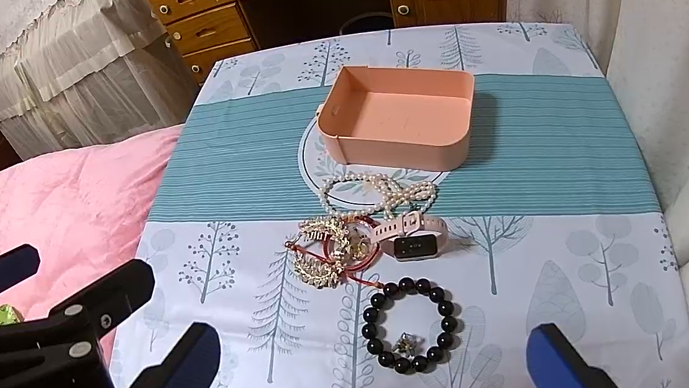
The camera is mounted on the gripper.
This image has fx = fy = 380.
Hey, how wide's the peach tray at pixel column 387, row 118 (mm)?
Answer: approx. 187 mm
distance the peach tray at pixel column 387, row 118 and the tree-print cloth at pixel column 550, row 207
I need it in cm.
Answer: approx. 23.1 cm
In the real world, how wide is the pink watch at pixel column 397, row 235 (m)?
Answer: approx. 0.046 m
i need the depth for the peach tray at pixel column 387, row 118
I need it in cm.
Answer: approx. 47.9 cm
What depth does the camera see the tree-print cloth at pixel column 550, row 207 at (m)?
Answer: approx. 0.373 m
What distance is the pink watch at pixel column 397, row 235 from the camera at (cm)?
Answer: approx. 37.3 cm
